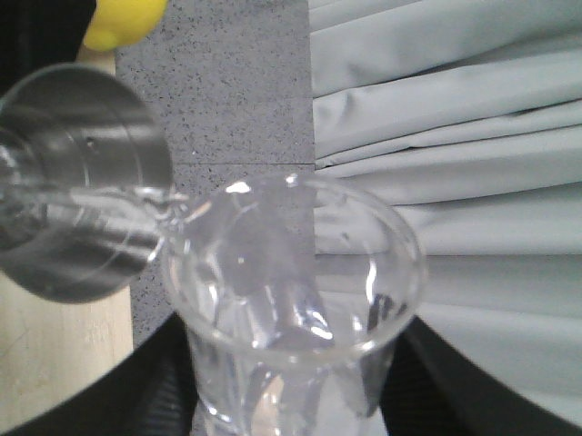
If I'm looking through this camera, how far away is point (190, 216), in m? Format: JSON
Answer:
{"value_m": 0.099}
If I'm looking through this camera, how far away is point (365, 126), in m? Format: JSON
Answer:
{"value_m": 0.533}
If I'm looking through this camera, how far away is point (211, 143), in m? Format: JSON
Answer:
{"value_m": 0.393}
If I'm looking through this camera, how far away is point (446, 247), in m? Format: JSON
Answer:
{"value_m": 0.499}
If I'm looking through this camera, how far away is point (55, 310), in m? Format: JSON
Answer:
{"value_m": 0.247}
If I'm looking through this camera, how far away is point (476, 234), in m? Format: JSON
Answer:
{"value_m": 0.486}
Estimate depth: point (411, 176). Measure in m. Format: JSON
Answer:
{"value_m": 0.517}
